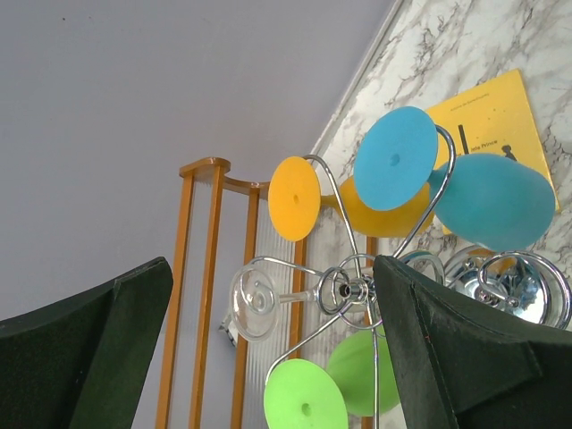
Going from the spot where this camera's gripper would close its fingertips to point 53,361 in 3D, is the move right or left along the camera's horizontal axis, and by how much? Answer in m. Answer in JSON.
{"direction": "left", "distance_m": 0.043}

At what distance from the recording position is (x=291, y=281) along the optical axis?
70.6cm

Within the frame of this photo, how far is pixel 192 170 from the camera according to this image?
0.527 meters

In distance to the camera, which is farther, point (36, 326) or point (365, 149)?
point (365, 149)

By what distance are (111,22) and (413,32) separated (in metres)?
0.512

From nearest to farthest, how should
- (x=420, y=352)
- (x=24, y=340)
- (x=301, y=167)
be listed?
(x=24, y=340), (x=420, y=352), (x=301, y=167)

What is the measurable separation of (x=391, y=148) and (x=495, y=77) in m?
0.402

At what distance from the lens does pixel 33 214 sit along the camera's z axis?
54.9 cm

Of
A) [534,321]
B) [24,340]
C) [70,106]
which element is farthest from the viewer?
[70,106]

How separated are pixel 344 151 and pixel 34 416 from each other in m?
0.694

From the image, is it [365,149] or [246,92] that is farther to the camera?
[246,92]

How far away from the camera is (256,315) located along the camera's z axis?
0.316 m

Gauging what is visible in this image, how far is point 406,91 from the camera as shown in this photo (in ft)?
2.091

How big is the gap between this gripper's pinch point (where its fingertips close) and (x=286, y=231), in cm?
17.2

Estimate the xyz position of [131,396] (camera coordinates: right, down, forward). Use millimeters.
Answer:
(-50, 56, 110)

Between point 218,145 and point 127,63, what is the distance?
206 millimetres

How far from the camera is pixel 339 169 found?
72.2 centimetres

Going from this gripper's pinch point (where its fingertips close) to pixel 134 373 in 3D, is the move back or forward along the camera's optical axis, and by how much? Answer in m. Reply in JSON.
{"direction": "back", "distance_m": 0.038}

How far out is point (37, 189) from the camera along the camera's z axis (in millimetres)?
533

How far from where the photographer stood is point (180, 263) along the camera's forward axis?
0.531 meters

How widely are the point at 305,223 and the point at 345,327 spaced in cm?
40.8

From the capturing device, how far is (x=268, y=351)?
0.752 meters

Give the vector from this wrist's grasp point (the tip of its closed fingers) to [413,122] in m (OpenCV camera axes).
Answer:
(0.091, -0.084, 0.087)

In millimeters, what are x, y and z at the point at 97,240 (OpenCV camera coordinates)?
(-347, 39, 630)

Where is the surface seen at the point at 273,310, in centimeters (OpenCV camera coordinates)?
(-1.4, 8.0, 30.6)

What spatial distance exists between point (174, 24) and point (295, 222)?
0.399m
